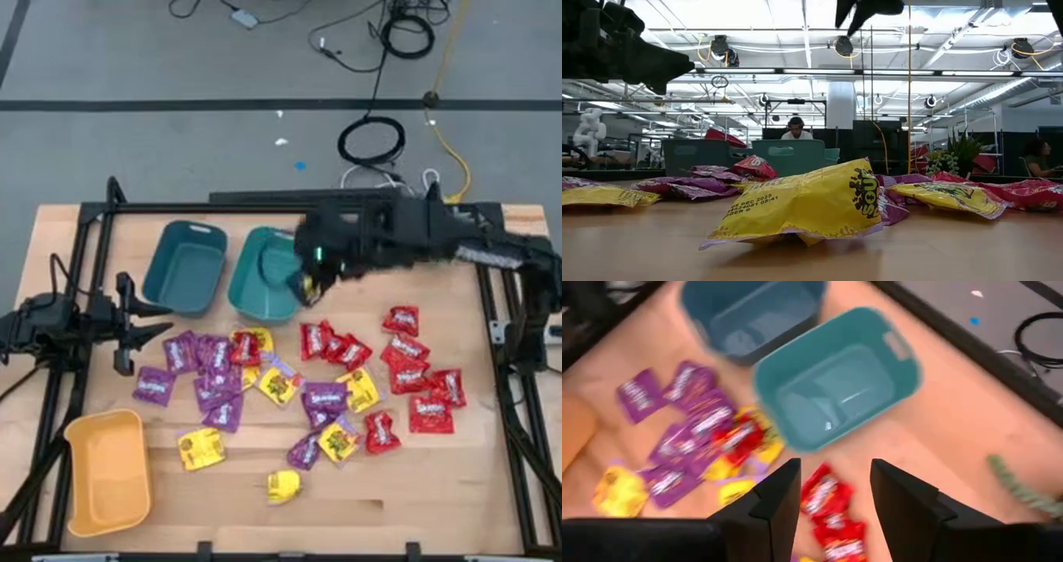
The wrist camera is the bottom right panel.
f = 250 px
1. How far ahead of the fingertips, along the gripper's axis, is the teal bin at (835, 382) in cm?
Roughly 30.8 centimeters
